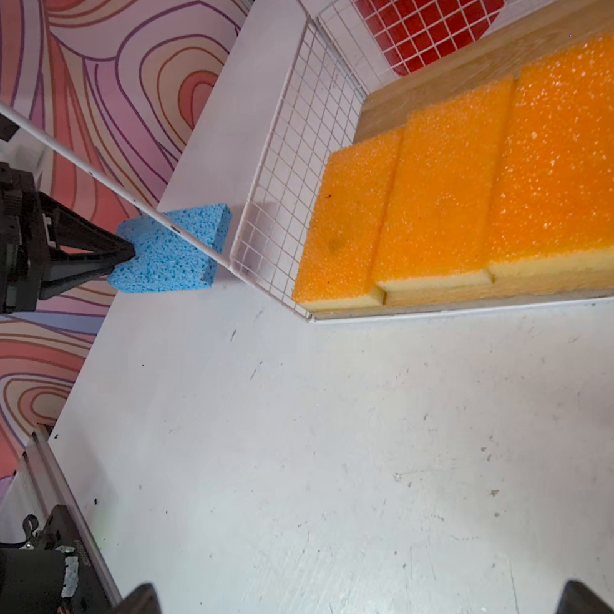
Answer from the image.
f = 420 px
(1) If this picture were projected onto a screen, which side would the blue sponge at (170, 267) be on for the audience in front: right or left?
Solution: left
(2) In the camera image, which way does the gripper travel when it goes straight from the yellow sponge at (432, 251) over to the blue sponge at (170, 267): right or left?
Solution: left
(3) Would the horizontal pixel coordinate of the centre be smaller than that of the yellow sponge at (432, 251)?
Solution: yes
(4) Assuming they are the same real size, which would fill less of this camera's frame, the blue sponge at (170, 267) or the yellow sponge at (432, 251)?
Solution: the blue sponge
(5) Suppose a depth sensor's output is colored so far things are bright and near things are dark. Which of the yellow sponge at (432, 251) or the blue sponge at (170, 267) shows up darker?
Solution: the yellow sponge
